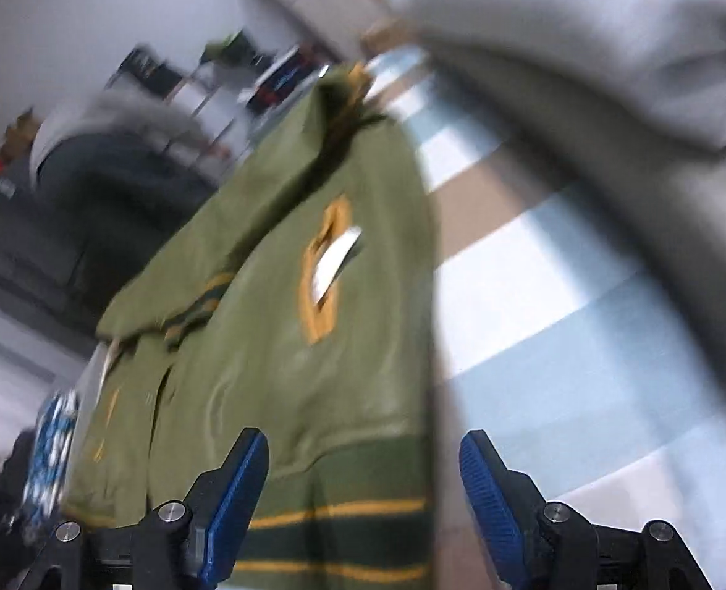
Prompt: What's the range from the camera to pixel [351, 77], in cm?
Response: roughly 30.1 centimeters

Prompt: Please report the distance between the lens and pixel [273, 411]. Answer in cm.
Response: roughly 18.1 centimeters

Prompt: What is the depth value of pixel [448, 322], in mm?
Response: roughly 173 millimeters

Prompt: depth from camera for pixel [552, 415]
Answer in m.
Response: roughly 0.120 meters

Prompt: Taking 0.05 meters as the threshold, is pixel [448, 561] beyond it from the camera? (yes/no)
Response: yes

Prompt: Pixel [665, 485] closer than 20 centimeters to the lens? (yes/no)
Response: yes

